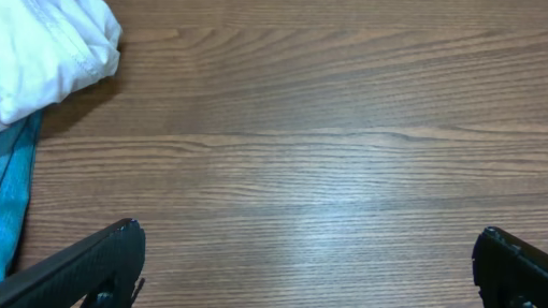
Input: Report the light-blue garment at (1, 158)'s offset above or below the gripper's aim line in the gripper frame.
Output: 8.6cm down.
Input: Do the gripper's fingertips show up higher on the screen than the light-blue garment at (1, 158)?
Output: No.
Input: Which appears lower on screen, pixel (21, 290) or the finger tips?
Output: Pixel (21, 290).
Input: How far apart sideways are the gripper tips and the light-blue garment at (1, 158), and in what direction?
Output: 25.8cm to the left.
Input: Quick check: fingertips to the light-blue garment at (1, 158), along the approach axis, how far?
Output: 17.1cm.
